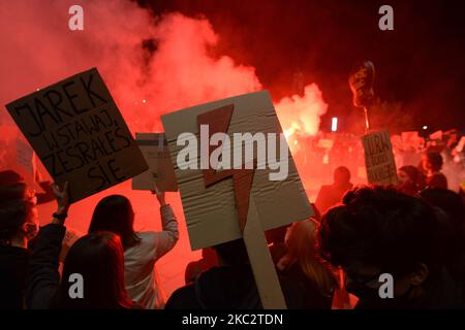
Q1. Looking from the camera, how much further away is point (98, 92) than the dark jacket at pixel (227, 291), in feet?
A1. 1.1 ft.

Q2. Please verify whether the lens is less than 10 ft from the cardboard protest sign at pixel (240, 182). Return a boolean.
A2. True

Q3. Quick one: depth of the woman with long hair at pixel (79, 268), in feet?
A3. 4.1 ft.

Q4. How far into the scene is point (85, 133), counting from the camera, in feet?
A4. 5.0 ft.

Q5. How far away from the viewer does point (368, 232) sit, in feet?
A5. 3.7 ft.

